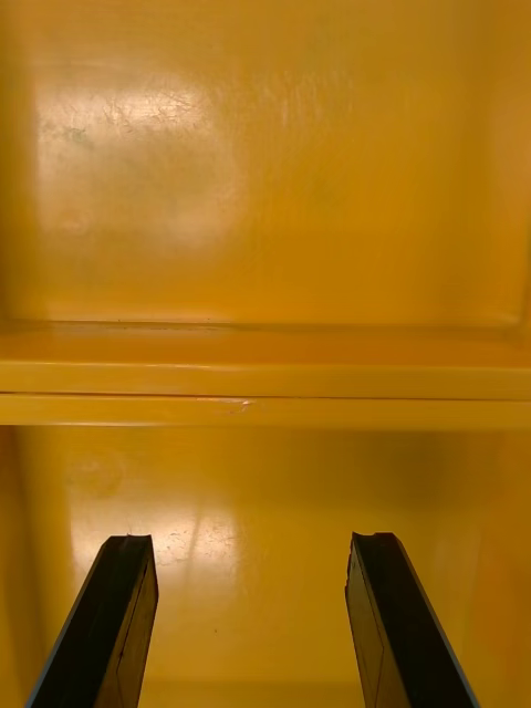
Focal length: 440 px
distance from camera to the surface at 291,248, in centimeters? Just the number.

24.2

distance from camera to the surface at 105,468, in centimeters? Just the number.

27.4

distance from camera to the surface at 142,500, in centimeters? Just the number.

27.9

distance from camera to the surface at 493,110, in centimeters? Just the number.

22.4

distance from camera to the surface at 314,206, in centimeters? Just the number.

23.6

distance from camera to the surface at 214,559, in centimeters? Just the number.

28.9

